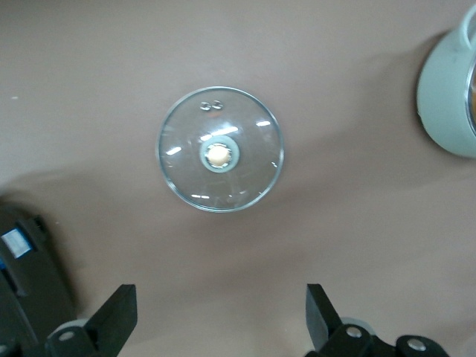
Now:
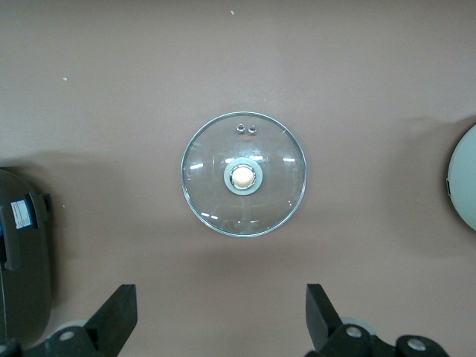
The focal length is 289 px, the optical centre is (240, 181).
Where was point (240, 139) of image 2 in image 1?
[208, 117]
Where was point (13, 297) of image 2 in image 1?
[36, 317]
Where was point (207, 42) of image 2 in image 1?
[149, 24]
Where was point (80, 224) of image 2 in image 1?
[79, 235]
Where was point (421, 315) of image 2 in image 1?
[415, 240]
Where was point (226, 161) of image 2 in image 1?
[200, 141]
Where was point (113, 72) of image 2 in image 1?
[62, 79]
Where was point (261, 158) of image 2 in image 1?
[233, 131]
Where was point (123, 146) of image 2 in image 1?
[95, 151]
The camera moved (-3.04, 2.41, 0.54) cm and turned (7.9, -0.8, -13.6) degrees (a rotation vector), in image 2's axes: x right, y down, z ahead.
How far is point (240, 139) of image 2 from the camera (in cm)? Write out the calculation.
Match in image 1: (208, 117)
Lens distortion: small
Without the rotation = (208, 117) rotated by (-7.9, 0.8, 13.6) degrees = (224, 152)
Parallax in x = 224 - 240 = -16 px
Pixels from centre = 224 - 240 = -16 px
Depth = (focal length * move right - pixels from centre * move ahead) / parallax = (289 * (-3.04) - (-16) * 0.54) / (-16) = (-878.56 - (-8.64)) / (-16) = -869.92 / (-16) = 54.4 cm
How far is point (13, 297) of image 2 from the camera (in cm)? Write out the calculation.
Match in image 1: (36, 317)
Lens distortion: small
Without the rotation = (36, 317) rotated by (-7.9, 0.8, 13.6) degrees = (-4, 311)
Parallax in x = -4 - 13 = -17 px
Pixels from centre = -4 - 240 = -244 px
Depth = (focal length * move right - pixels from centre * move ahead) / parallax = (289 * (-3.04) - (-244) * 0.54) / (-17) = (-878.56 - (-131.76)) / (-17) = -746.8 / (-17) = 43.9 cm
